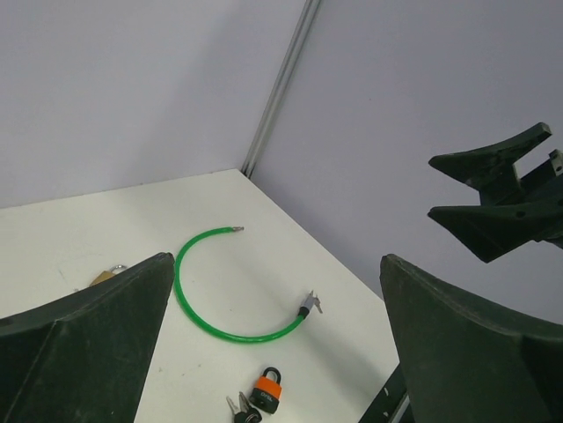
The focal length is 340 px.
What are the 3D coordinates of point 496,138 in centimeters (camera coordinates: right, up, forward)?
(42.9, 15.7, 68.1)

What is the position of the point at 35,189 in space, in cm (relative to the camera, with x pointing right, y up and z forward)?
(-48.0, 5.4, 65.4)

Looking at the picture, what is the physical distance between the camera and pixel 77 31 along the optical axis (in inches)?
20.92

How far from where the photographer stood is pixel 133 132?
2.379 ft

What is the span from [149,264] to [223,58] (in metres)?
0.748

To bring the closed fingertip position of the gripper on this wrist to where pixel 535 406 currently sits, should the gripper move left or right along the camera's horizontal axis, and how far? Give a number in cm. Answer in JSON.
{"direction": "right", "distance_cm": 5.0}

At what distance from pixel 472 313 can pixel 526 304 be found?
0.803 metres

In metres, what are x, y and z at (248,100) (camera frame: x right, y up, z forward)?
(-0.095, 0.312, 0.919)

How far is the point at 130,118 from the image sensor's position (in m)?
0.699

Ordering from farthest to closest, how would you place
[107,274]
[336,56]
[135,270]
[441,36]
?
[336,56]
[441,36]
[107,274]
[135,270]

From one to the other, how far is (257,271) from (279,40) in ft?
1.881

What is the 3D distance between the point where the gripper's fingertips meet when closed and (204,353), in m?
0.488

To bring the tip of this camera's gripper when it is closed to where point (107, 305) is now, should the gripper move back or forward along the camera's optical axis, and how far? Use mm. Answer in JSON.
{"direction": "back", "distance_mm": 56}

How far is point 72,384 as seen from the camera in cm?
7.8

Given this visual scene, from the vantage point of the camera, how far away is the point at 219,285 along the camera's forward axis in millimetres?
694

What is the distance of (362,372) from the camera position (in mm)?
667

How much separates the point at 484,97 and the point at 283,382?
66.6 centimetres

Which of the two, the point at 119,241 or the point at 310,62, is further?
the point at 310,62

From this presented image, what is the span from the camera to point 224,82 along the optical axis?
32.06 inches

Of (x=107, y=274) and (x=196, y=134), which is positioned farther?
(x=196, y=134)

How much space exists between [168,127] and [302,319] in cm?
52.0

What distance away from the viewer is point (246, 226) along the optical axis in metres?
0.878

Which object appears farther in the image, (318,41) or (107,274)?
(318,41)

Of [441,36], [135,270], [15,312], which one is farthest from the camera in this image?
[441,36]

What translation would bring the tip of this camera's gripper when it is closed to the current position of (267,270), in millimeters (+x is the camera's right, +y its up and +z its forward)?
(-32, -102, 633)

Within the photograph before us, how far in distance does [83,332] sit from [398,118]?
2.683 ft

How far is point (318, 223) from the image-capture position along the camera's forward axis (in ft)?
3.285
